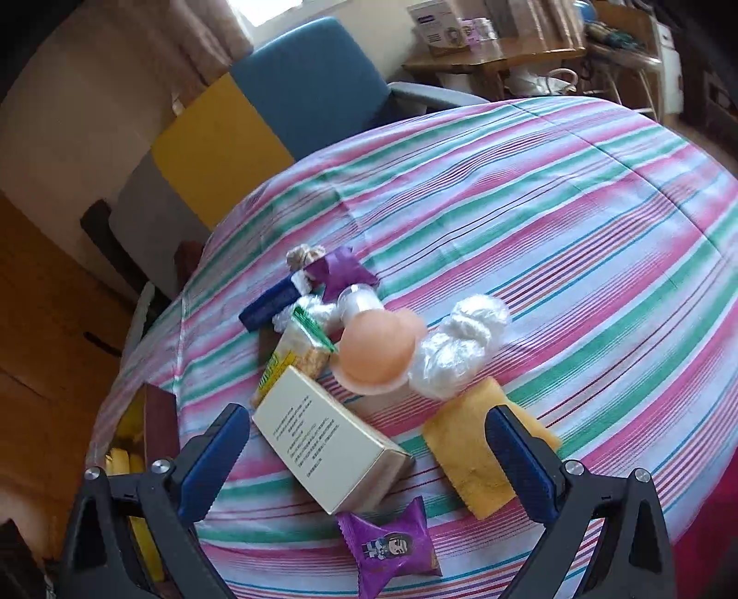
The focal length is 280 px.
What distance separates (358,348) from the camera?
19.8 cm

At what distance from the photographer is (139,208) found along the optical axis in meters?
0.728

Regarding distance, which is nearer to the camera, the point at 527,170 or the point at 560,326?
the point at 560,326

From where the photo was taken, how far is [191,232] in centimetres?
83.1

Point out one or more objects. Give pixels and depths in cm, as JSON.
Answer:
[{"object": "white carton", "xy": [332, 452], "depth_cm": 14.4}, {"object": "yellow sponge", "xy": [465, 455], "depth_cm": 13.1}, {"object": "cracker pack", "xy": [296, 354], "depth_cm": 21.7}, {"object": "purple snack packet", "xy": [393, 554], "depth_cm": 10.5}, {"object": "blue box", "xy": [272, 303], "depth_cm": 26.4}, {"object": "orange dome-shaped lid", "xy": [378, 351], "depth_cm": 19.0}]

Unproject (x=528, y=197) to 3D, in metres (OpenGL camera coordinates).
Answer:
(0.160, 0.124, -0.229)

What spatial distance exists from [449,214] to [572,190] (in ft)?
0.452

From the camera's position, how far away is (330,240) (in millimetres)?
333

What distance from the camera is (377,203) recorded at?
0.328 meters

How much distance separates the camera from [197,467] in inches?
2.67

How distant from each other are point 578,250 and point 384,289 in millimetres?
179

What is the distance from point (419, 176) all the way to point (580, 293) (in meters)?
0.241

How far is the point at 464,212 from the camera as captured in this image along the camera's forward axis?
257 millimetres

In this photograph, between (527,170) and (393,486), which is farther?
(527,170)

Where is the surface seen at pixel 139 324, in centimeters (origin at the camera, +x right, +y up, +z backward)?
(-82.3, -0.8, -78.5)

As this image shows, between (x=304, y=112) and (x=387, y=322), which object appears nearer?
(x=387, y=322)

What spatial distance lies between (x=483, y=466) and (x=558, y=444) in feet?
0.142

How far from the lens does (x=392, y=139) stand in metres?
0.357
